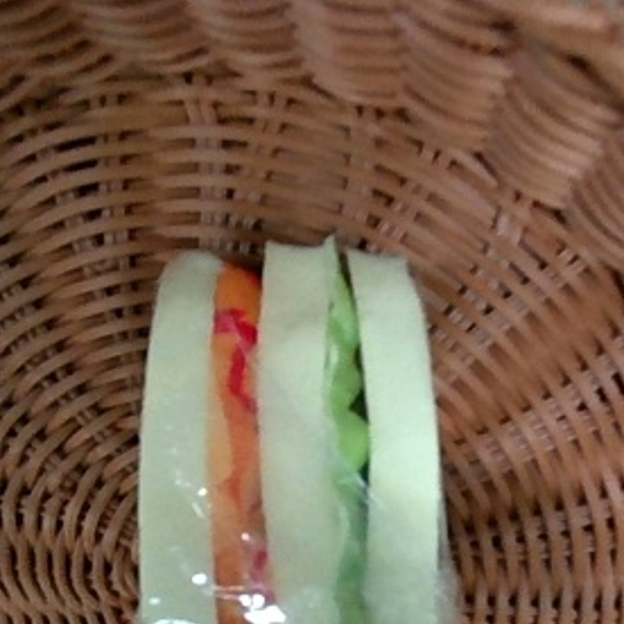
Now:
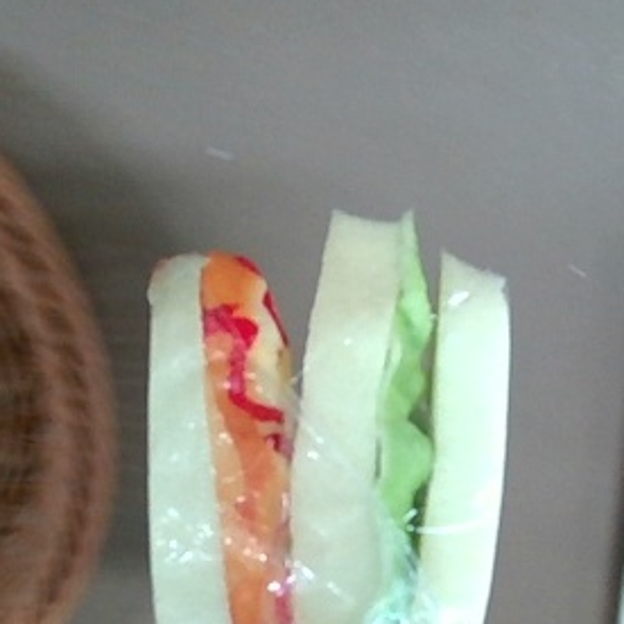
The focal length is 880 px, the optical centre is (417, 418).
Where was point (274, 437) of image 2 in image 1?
moved
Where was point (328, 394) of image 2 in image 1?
moved
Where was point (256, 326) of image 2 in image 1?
moved
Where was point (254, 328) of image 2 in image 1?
moved
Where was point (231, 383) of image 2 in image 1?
moved
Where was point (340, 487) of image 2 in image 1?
moved
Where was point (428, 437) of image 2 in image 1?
moved
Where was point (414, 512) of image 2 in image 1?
moved
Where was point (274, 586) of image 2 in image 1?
moved
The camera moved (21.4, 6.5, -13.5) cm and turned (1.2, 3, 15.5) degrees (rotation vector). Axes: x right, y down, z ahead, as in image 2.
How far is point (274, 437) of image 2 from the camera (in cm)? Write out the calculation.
In image 1: it moved, so can't triangulate
Depth ≈ 12.4 cm
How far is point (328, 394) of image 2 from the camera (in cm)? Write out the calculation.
In image 1: it moved, so can't triangulate
Depth ≈ 12.8 cm
